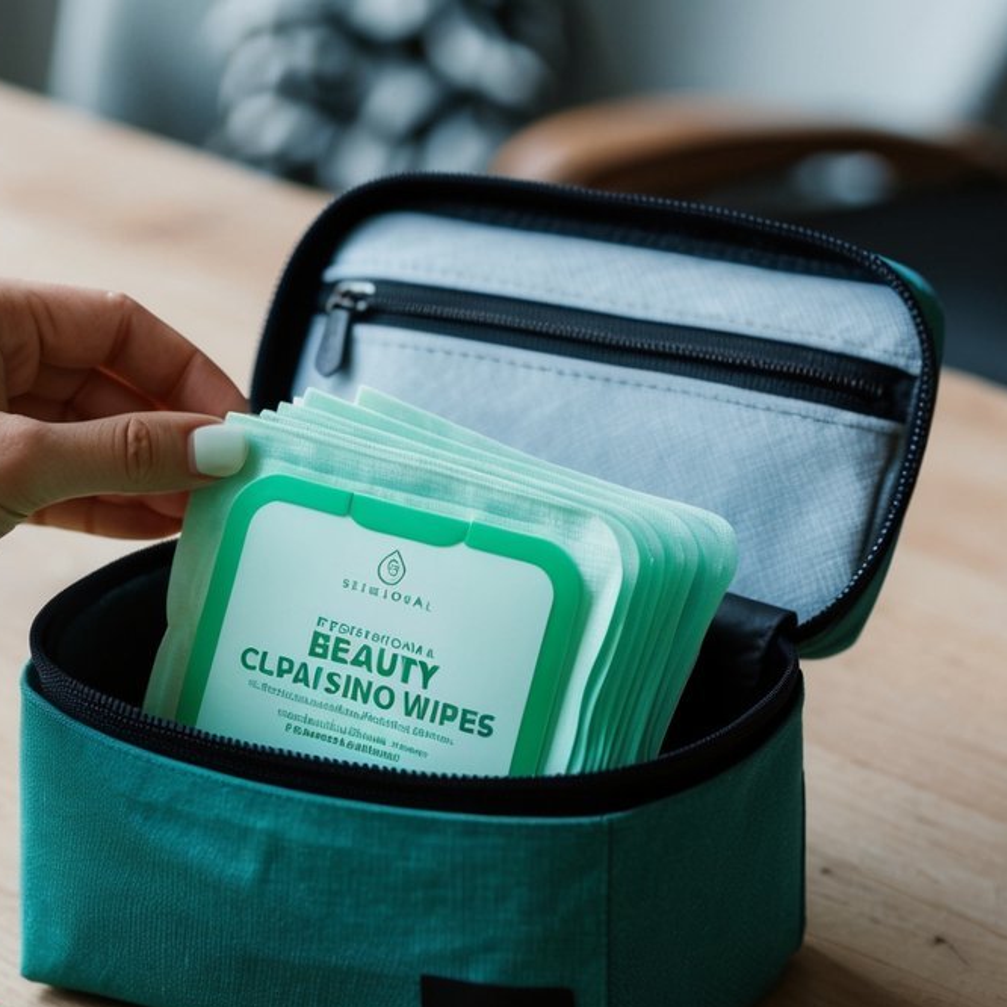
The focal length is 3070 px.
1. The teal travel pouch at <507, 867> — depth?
Approximately 77.5 centimeters.
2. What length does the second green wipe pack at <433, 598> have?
I'd say 14.5 centimeters.
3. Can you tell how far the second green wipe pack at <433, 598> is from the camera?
The depth is 82.9 centimeters.
